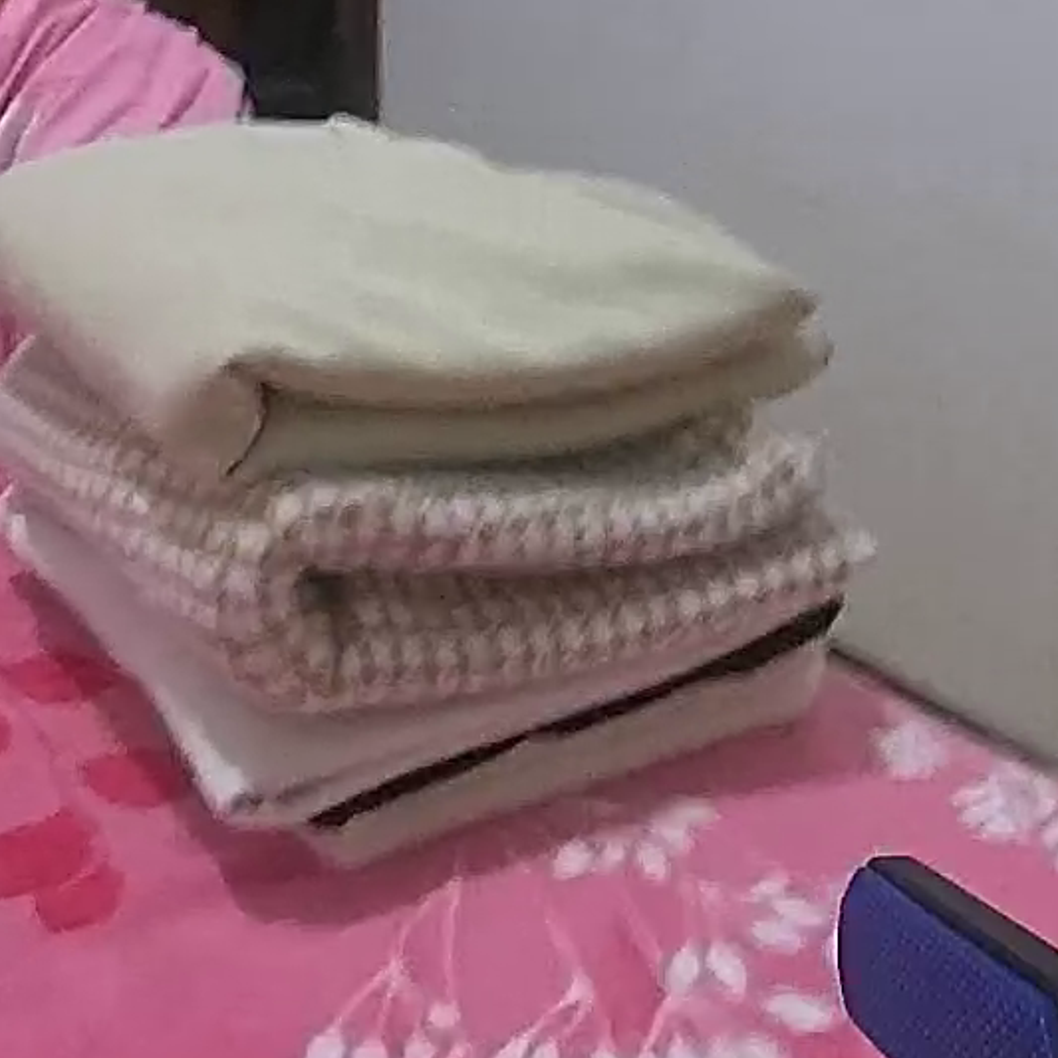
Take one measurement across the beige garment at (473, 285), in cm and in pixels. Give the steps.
Real size ≈ 25.6 cm
Opposite edges: (15, 314), (773, 267)
Apparent size = √((773 − 15)² + (314 − 267)²) = 759 px
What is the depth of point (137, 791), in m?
0.523
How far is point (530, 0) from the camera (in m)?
1.747
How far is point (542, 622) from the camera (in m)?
0.448
